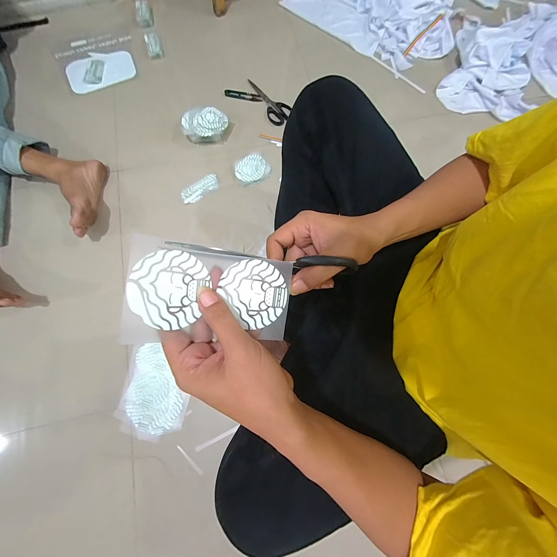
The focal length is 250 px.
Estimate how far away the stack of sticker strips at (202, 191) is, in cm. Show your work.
Endpoints: (182, 200), (218, 178)
Actual size ~ 11.3 cm
Apparent size = sqrt((218 - 182)**2 + (200 - 178)**2) = 42 px
Distance = focal length * actual size / apparent size = 250 * 11.3 / 42 = 67.3 cm
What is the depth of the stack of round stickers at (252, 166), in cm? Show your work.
Endpoints: (236, 178), (266, 160)
Actual size ~ 9.4 cm
Apparent size = sqrt((266 - 236)**2 + (178 - 160)**2) = 35 px
Distance = focal length * actual size / apparent size = 250 * 9.4 / 35 = 67.1 cm
